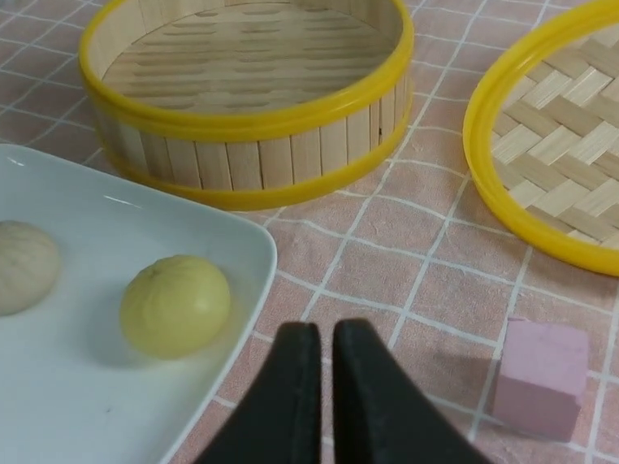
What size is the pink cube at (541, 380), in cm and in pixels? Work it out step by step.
True size ≈ 4.8 cm
Edges: (532, 433), (552, 324)
Size in pixels = sqrt((552 - 532)^2 + (433 - 324)^2) = 111 px
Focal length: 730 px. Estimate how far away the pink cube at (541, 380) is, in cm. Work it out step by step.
Distance = focal length * true size / size in pixels = 730 * 4.8 / 111 = 31.6 cm
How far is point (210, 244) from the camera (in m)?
0.412
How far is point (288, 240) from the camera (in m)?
0.424
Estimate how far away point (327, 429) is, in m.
0.322
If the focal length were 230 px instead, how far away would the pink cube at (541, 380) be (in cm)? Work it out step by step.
Distance = focal length * true size / size in pixels = 230 * 4.8 / 111 = 9.9 cm
